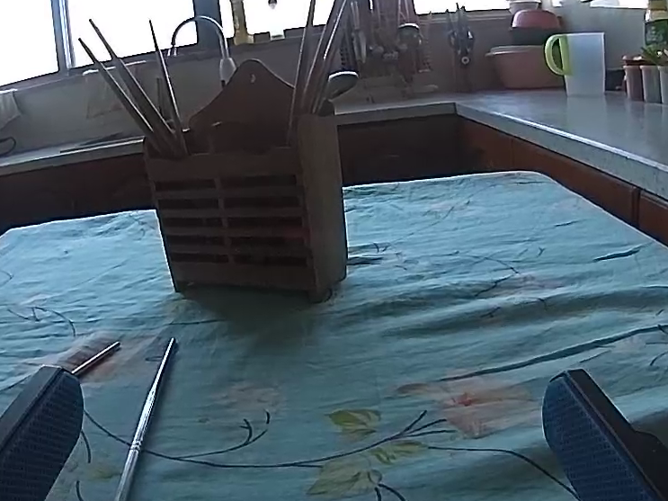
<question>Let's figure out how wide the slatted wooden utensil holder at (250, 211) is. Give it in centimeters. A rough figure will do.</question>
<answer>16 centimeters</answer>
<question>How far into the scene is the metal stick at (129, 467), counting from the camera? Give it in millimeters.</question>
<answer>232 millimeters</answer>
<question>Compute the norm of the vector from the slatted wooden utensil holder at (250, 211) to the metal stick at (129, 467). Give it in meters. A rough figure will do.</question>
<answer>0.22 meters</answer>
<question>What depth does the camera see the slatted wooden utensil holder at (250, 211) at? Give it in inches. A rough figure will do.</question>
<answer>16 inches</answer>
